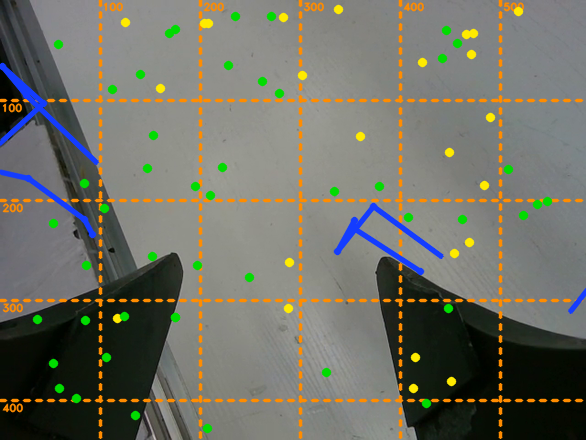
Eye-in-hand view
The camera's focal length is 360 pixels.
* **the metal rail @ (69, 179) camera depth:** 39.2 centimeters
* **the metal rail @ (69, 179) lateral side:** left
